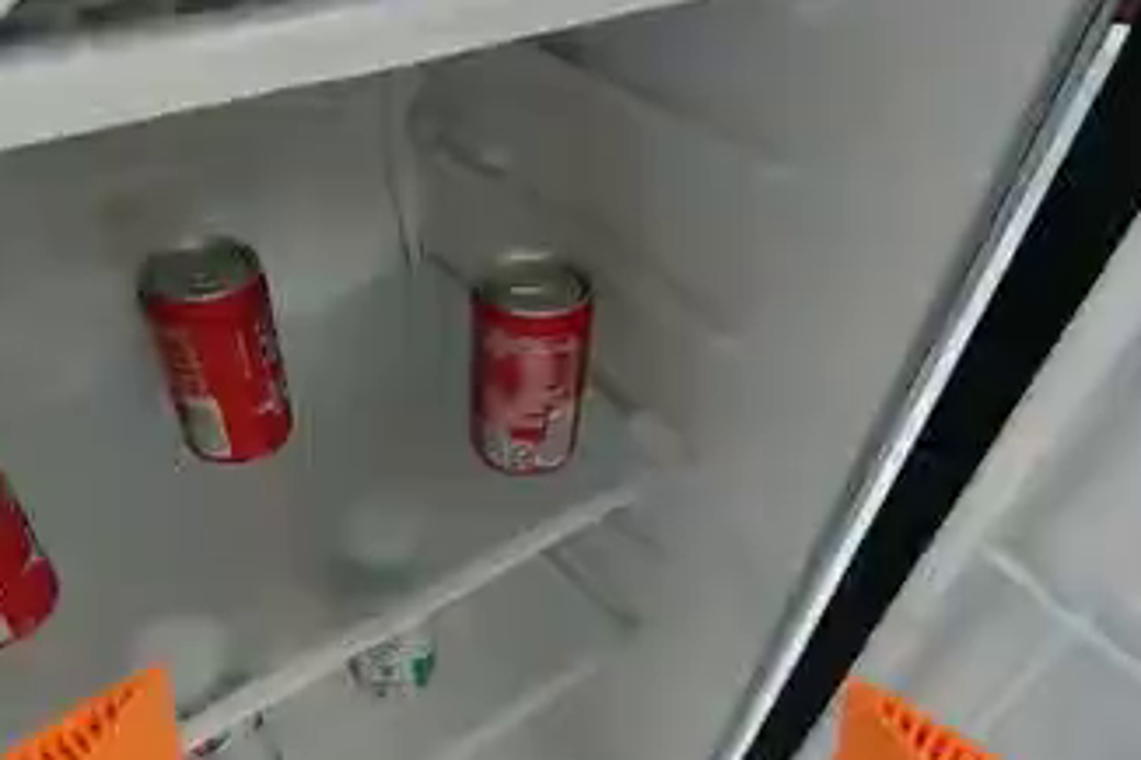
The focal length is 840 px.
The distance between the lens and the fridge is 10.5 inches.
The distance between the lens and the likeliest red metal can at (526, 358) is 15.1 inches.
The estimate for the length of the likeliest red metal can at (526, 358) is 4.3 inches.
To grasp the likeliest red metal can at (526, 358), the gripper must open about 2.1 inches.
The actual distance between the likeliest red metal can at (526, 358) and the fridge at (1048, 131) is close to 8.3 inches.
